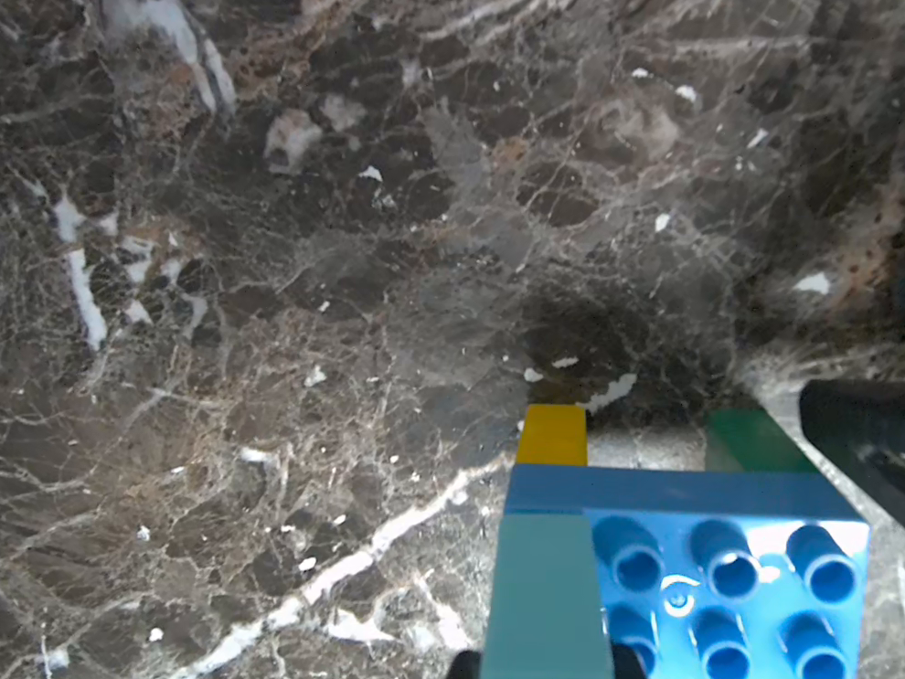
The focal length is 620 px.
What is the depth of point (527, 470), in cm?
12.3
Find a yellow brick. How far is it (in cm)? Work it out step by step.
Position in the image: (550, 436)
Endpoints: (520, 435), (587, 435)
Span in the image = 587 - 520 = 67 px
Real span ≈ 1.6 cm
Distance from the camera = focal length × real span / span in the image = 620 × 1.6 / 67 = 14.8 cm
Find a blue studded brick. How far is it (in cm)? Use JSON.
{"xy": [722, 600], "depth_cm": 10.8}
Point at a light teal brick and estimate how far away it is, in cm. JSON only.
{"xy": [547, 600], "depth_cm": 8.3}
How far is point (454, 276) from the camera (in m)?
0.16
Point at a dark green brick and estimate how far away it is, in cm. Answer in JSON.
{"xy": [751, 443], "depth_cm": 13.9}
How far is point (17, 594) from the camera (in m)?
0.19
